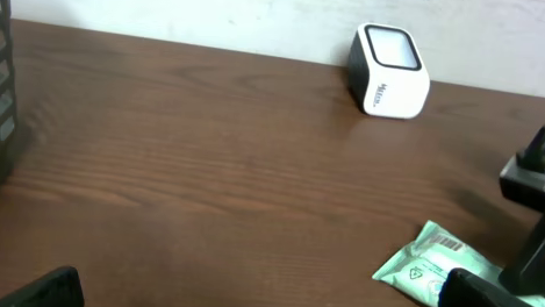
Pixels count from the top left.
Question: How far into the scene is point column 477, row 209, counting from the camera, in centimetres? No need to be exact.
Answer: 40 cm

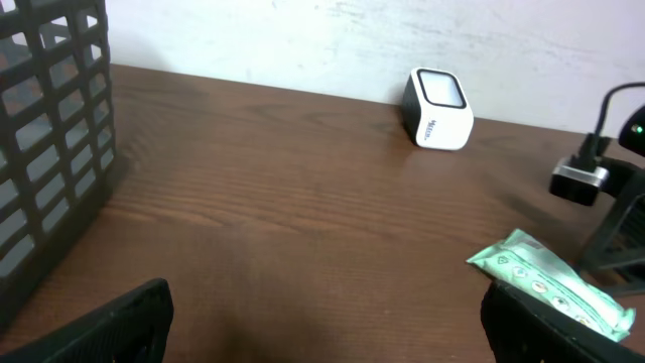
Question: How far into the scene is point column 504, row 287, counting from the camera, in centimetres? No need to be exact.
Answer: 9 cm

